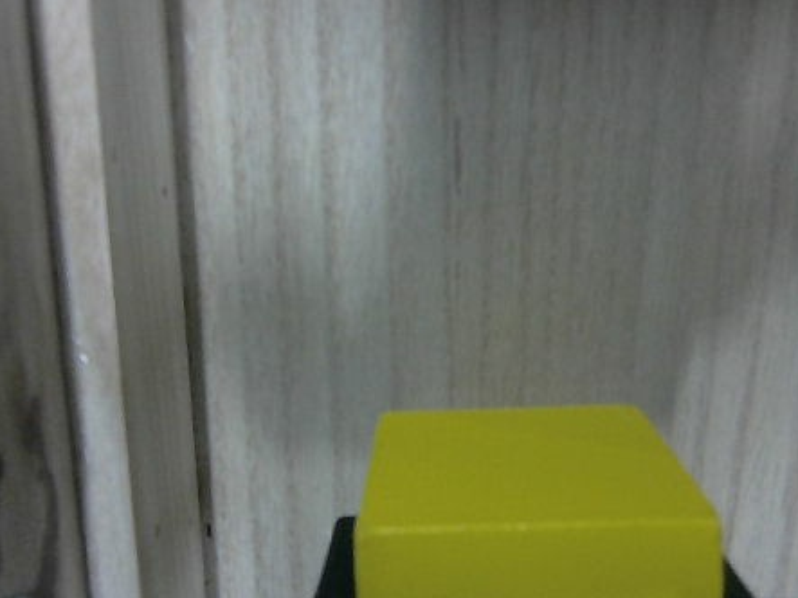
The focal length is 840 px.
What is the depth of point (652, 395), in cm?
18.5
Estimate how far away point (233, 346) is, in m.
0.176
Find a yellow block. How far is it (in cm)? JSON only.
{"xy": [541, 553], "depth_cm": 11.0}
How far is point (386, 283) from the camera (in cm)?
17.5
